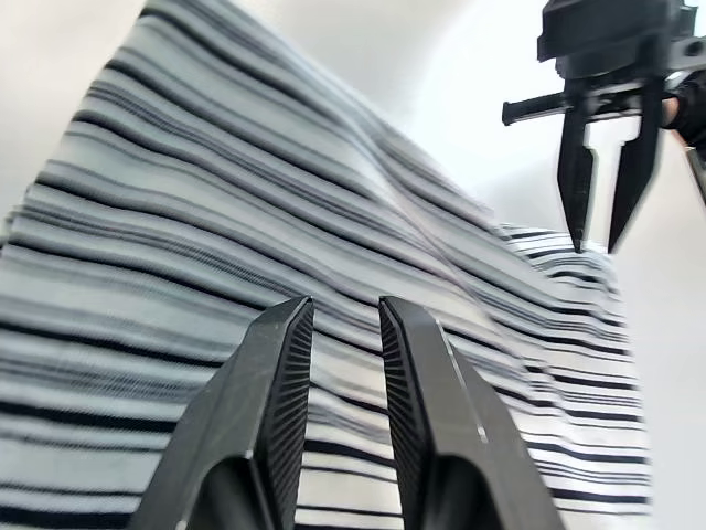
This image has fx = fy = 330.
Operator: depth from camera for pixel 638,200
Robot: 0.170 m.
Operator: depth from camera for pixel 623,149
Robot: 0.172 m.
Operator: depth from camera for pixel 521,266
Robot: 0.206 m.
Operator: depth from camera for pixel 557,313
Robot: 0.210 m.
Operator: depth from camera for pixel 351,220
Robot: 0.150 m.
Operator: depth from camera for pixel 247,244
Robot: 0.132 m.
